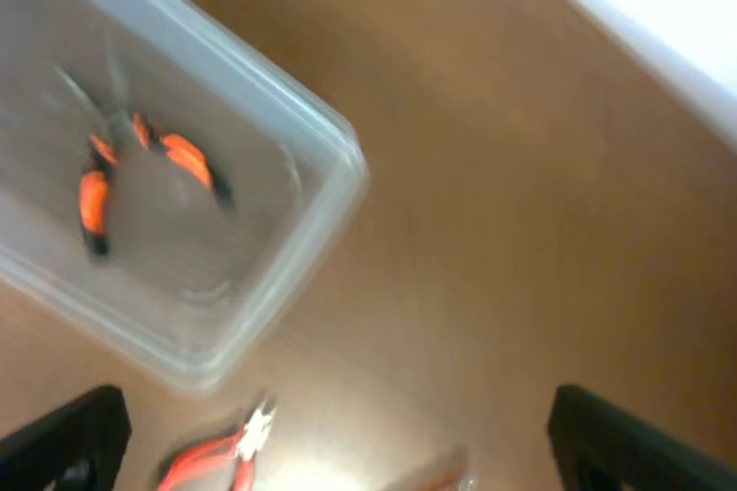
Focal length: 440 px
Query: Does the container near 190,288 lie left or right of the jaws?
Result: That's left.
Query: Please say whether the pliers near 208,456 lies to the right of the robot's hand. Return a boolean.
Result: False
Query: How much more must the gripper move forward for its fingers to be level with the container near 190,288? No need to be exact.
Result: 24 cm forward.
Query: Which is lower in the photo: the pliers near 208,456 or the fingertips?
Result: The pliers near 208,456 is lower in the photo.
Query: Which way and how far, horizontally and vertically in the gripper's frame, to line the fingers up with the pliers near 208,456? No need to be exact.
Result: The in-plane displacement from the gripper axis to the pliers near 208,456 amounts to 11 cm left and 24 cm down.
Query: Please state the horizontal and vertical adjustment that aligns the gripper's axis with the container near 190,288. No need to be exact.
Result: The gripper should go 12 cm left and 11 cm down.
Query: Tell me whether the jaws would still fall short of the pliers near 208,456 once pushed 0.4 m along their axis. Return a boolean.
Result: False
